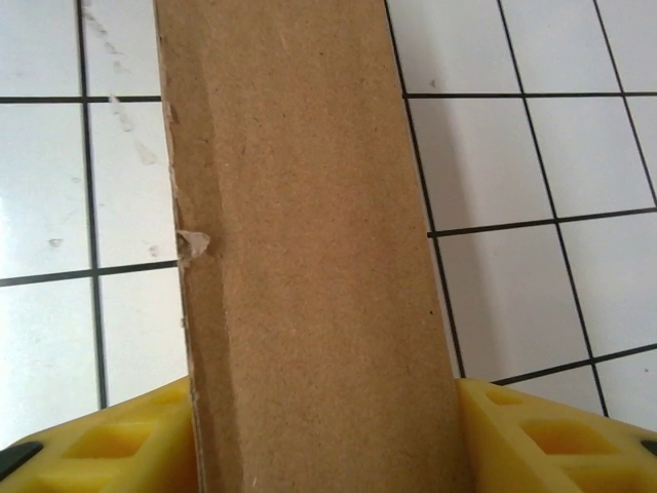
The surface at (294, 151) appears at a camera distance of 7.7 cm.
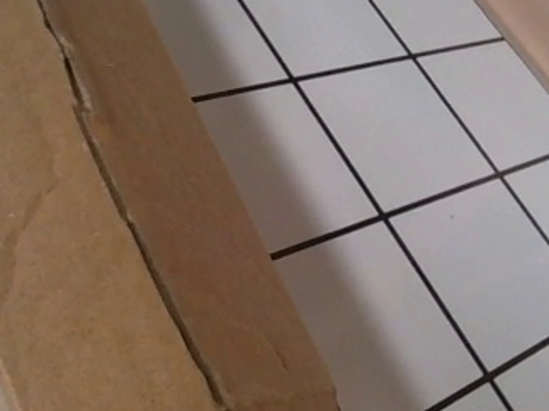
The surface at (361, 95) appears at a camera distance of 41.6 cm.
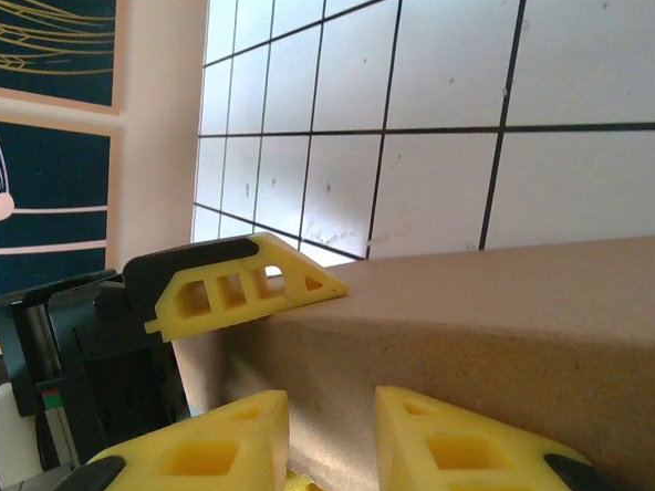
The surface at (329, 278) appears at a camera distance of 14.1 cm.
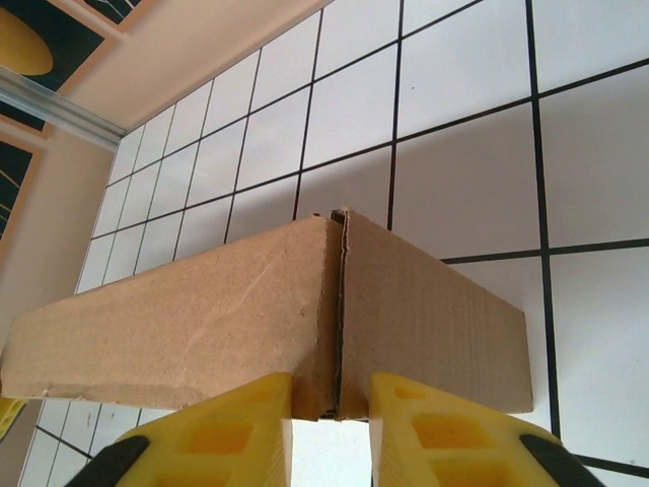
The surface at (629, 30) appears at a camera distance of 22.1 cm.
